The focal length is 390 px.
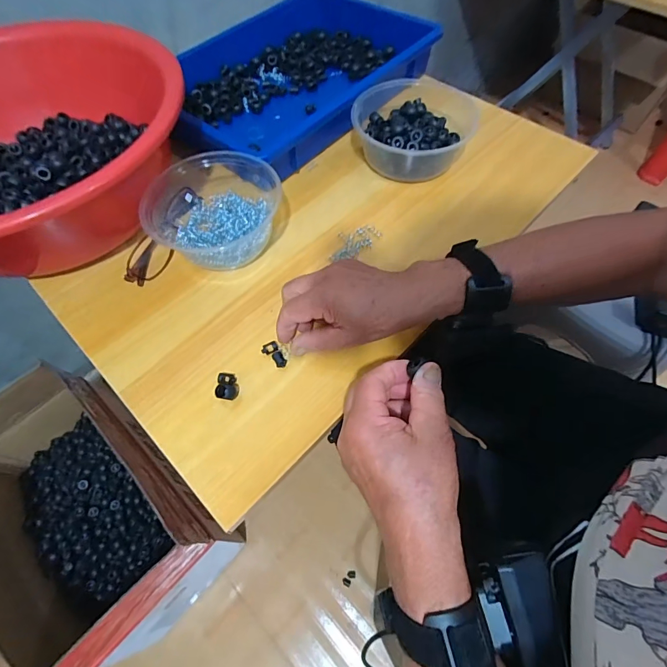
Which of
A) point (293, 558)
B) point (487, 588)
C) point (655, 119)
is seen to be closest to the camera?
point (487, 588)

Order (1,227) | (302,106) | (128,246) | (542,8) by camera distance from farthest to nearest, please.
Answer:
(542,8) → (302,106) → (128,246) → (1,227)

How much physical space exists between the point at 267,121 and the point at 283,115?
0.024 m

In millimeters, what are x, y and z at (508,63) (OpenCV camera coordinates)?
(562, -869, 1240)

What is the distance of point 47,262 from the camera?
39.3 cm

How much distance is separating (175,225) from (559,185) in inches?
17.62

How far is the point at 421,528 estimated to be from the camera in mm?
221

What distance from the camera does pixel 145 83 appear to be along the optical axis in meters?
0.464

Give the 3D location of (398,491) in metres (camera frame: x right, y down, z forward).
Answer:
(0.038, 0.094, 0.230)

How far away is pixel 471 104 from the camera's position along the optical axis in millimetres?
518

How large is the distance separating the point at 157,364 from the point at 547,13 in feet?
4.668

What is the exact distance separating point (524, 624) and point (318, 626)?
574mm

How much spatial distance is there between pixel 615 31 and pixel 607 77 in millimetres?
111

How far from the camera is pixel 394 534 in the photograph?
0.761ft

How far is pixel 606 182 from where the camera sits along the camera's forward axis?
3.936 feet

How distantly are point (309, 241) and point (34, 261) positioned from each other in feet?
0.911

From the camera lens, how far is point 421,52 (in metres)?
0.522

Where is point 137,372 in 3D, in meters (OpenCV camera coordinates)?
(-0.178, 0.035, 0.350)

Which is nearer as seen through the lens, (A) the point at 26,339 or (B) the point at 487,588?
(B) the point at 487,588

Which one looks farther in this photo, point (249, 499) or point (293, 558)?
point (293, 558)

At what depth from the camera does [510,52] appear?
1203 millimetres

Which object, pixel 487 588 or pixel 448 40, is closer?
pixel 487 588

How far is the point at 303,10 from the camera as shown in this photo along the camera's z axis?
0.588m
